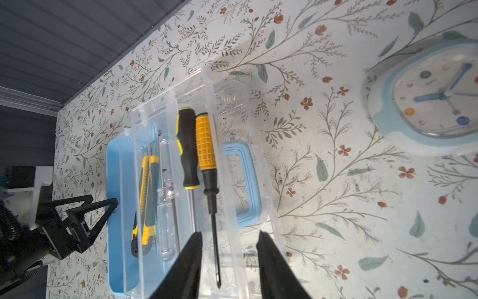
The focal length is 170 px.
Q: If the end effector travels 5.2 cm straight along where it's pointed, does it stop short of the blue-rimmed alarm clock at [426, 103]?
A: yes
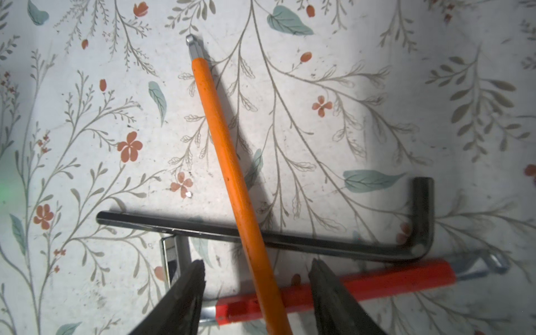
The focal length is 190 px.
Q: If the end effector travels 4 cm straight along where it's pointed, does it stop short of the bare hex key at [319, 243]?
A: no
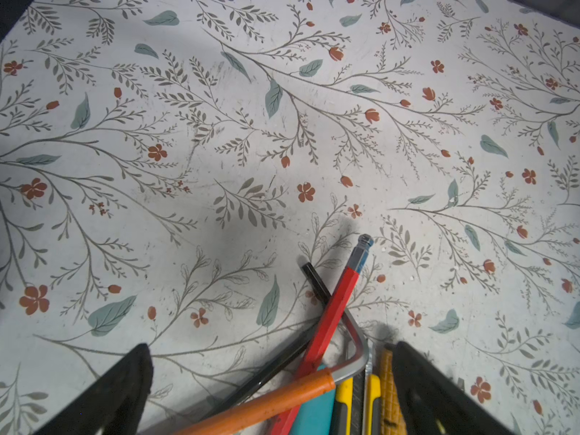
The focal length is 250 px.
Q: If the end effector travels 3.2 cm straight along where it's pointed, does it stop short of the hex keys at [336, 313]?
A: yes
